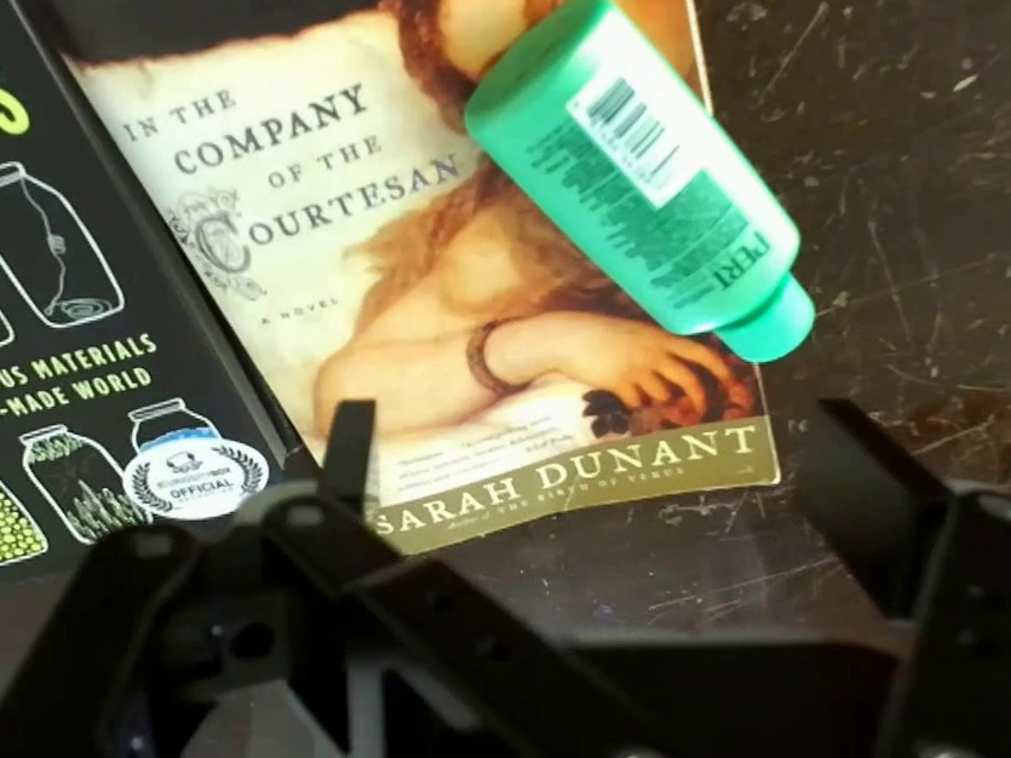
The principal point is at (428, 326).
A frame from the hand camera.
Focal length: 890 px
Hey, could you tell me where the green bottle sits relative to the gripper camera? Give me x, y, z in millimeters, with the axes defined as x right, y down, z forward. (30, -41, 172)
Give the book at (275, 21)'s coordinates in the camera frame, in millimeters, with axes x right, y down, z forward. (-33, -65, 189)
